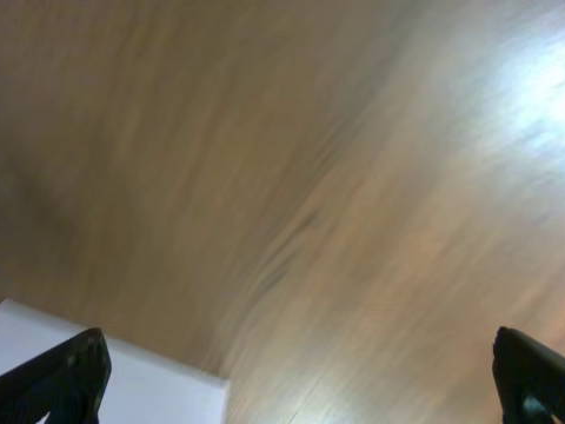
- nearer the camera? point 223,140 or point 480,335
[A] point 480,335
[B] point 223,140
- B
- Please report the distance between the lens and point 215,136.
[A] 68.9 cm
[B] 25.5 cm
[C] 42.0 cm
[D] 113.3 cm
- B
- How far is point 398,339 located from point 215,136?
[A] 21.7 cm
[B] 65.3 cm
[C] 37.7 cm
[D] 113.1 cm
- A
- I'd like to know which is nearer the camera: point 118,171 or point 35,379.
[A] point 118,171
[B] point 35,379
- B
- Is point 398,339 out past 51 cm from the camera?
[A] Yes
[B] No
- B
